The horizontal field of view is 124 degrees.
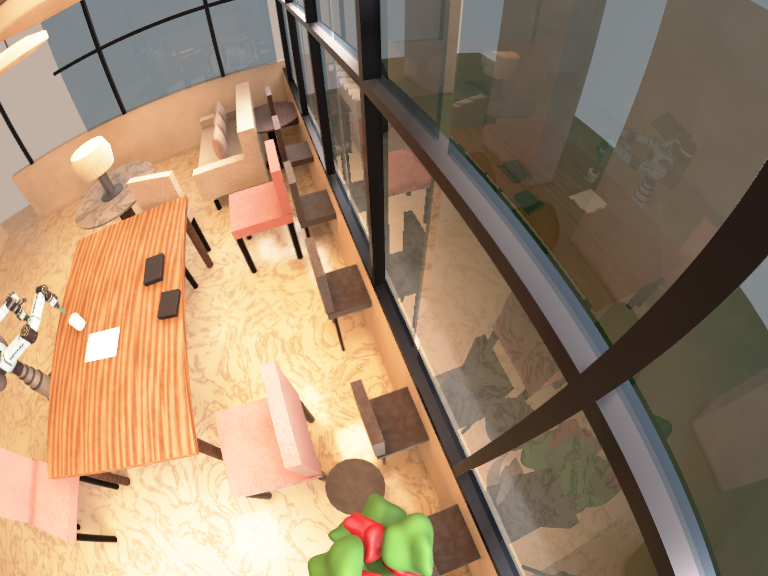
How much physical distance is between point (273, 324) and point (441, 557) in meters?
1.98

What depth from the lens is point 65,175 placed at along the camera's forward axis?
3.42 meters

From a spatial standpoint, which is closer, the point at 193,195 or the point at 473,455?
the point at 473,455

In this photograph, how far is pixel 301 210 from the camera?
2367 mm

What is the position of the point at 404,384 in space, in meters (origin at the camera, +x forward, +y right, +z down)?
(1.830, 0.109, 0.511)

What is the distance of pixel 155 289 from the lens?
1909mm

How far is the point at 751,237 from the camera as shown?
0.517ft

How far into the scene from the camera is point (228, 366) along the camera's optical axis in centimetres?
240.9

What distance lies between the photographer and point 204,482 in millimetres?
1911

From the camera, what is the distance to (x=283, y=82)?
3.94m

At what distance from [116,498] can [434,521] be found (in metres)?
2.28

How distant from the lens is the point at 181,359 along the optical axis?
64.81 inches

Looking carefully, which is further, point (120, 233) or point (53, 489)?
point (120, 233)

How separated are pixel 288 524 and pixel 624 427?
2.11 metres

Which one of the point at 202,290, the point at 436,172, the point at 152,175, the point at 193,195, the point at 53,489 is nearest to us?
the point at 436,172

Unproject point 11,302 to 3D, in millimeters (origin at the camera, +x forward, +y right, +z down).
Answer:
(1319, -2303, 90)

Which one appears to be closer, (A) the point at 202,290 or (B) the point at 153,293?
(B) the point at 153,293

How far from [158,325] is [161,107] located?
3415 mm

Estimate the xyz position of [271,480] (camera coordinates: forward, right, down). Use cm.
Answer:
(150.2, -55.1, 94.3)

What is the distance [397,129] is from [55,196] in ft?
18.70

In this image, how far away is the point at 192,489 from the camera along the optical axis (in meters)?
1.87

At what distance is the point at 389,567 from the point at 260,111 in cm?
403.3

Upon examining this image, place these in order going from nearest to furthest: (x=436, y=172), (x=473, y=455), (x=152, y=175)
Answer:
(x=436, y=172) < (x=473, y=455) < (x=152, y=175)
